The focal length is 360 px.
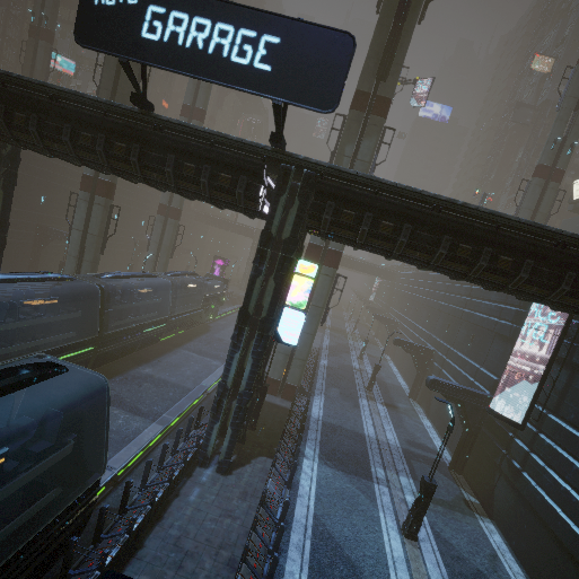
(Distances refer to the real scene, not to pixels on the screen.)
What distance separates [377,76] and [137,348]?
22263mm

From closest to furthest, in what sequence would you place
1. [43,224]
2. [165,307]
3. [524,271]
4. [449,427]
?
1. [524,271]
2. [449,427]
3. [165,307]
4. [43,224]

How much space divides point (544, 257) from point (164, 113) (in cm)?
7234

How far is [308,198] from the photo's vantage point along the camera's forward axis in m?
13.0

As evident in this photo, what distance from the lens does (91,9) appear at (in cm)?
1072

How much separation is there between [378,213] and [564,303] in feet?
23.0

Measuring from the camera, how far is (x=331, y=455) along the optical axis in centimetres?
1797

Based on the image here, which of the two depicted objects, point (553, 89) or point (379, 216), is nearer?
point (379, 216)

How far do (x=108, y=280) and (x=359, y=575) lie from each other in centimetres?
2053

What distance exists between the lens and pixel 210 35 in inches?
407

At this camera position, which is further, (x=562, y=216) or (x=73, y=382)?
(x=562, y=216)

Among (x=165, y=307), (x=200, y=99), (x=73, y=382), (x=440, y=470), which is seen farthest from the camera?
(x=200, y=99)

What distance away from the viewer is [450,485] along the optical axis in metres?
18.4

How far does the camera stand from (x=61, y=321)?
17595 millimetres

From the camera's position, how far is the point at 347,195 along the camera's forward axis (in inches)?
482

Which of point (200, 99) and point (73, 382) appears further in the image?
point (200, 99)

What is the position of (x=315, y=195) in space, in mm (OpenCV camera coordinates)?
(902, -3181, 12750)

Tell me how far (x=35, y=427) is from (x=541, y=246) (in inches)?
602

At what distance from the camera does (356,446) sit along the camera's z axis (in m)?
19.8

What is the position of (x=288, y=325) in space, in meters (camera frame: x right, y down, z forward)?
(-0.04, 1.38, 13.38)

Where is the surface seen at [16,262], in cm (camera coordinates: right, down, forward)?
(-2581, -244, 3459)

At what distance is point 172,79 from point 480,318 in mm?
68538

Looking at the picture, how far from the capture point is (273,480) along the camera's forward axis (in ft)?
44.4
